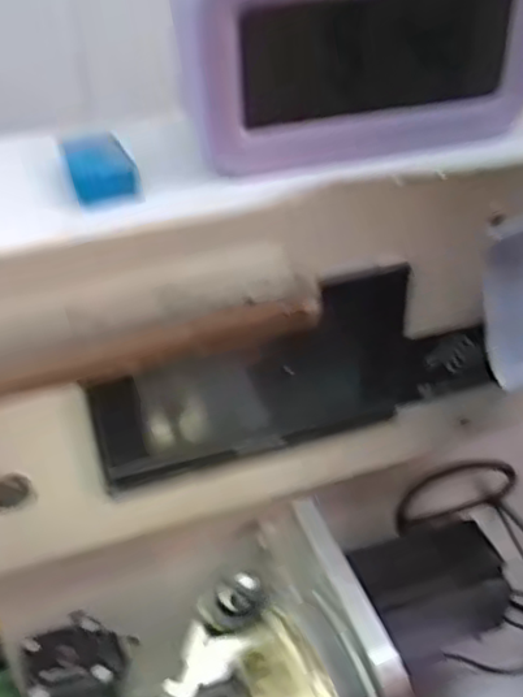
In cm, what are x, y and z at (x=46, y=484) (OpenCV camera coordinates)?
(-8.8, 5.6, 32.8)

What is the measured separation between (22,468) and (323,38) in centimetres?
20.0

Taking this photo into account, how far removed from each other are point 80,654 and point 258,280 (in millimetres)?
292

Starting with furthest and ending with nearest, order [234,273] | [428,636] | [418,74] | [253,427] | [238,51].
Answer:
[428,636] > [253,427] > [418,74] > [238,51] > [234,273]

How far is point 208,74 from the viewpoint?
0.283 m

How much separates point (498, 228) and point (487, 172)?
0.102 feet

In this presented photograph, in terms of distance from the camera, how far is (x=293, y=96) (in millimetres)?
299

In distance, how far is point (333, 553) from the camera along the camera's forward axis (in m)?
0.331

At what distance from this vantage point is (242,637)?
329mm

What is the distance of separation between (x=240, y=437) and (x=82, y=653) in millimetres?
138

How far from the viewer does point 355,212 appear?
12.23 inches

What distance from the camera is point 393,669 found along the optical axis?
0.289 m

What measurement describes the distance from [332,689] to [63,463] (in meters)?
0.137

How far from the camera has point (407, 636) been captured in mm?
514

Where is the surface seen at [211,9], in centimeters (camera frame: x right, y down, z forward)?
(-1.6, -11.3, 27.3)

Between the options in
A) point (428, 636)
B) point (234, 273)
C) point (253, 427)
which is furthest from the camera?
point (428, 636)

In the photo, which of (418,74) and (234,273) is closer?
(234,273)

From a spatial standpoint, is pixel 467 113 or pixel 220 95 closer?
pixel 220 95

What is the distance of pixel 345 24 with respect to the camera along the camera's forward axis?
0.290 m

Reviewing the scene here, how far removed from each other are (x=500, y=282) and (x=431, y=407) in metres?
0.067

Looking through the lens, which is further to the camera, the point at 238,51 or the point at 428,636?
the point at 428,636

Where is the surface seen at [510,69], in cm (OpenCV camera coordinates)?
(10.0, -11.1, 32.3)

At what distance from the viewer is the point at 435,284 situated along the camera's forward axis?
1.114 feet
